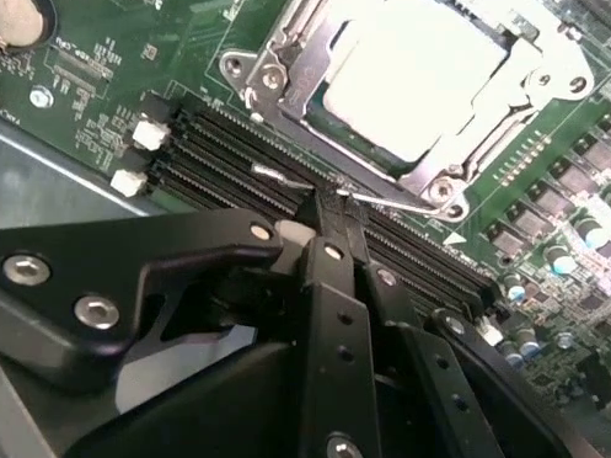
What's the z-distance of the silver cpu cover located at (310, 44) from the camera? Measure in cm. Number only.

14.9

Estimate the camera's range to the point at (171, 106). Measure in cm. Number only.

15.1

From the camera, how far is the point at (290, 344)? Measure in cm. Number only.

8.8

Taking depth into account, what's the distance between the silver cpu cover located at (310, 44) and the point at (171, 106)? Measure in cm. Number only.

4.6

